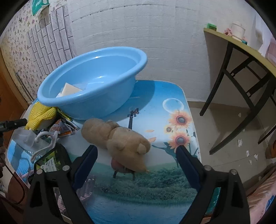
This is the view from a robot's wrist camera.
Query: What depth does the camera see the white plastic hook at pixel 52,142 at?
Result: 15.0 cm
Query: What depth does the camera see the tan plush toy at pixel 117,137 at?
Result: 12.9 cm
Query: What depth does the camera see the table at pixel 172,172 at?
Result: 13.6 cm
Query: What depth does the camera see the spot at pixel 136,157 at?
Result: 12.3 cm
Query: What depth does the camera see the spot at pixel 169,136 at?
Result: 17.6 cm
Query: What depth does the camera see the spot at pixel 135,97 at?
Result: 24.7 cm
